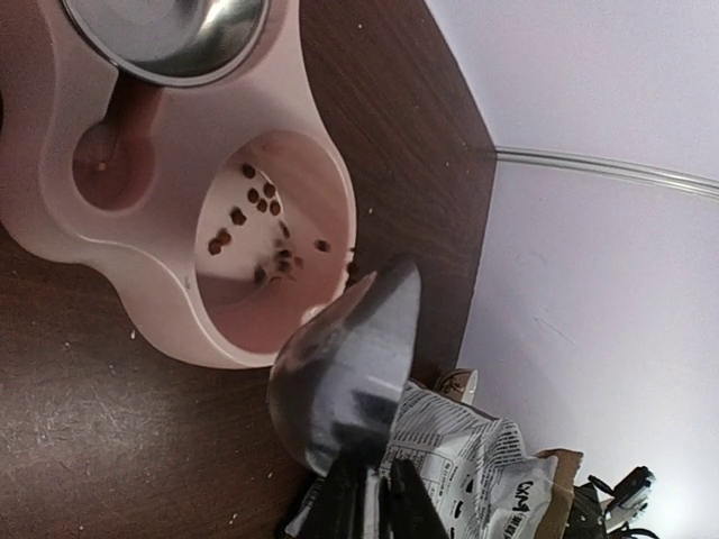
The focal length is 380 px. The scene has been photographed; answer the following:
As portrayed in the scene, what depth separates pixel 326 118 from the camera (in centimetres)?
28.2

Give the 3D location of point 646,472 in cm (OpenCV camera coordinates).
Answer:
(32.9, 22.7, 32.7)

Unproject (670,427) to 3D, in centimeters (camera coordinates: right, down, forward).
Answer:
(68.0, 33.2, 62.6)

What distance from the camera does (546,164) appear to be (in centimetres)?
81.8

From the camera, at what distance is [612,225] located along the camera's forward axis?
2.443 ft

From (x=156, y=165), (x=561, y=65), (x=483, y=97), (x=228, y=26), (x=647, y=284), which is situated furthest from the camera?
(x=647, y=284)

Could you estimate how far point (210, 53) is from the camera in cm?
14.4

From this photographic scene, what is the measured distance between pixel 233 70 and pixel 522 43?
48.7cm

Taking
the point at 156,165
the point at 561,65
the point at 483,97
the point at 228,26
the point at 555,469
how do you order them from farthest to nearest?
1. the point at 483,97
2. the point at 561,65
3. the point at 555,469
4. the point at 228,26
5. the point at 156,165

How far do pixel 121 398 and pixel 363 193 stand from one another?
0.266 meters

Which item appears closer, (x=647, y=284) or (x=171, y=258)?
(x=171, y=258)

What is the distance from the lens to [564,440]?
0.737 m

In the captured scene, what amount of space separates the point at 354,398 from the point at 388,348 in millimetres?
18

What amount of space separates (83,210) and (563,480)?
1.376 feet

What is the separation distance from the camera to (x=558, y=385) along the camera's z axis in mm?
763

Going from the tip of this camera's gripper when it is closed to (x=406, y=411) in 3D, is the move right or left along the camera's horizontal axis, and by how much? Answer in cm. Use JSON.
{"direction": "right", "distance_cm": 3.7}

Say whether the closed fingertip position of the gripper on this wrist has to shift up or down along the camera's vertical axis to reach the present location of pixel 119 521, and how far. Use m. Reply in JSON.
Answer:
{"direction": "down", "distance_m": 0.098}

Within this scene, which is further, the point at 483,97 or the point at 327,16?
the point at 483,97

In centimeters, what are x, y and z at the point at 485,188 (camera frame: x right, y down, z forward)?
(24.7, -19.7, 76.4)

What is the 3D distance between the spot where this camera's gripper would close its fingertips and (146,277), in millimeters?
121

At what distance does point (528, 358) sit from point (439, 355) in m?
0.262

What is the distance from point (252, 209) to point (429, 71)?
33.4cm

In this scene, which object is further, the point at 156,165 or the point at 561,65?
the point at 561,65

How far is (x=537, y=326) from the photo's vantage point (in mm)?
801

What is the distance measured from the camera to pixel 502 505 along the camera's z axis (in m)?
0.291

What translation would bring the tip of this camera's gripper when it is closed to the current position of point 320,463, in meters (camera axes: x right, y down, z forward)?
(-0.015, -0.003, 0.003)

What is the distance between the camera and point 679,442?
608 millimetres
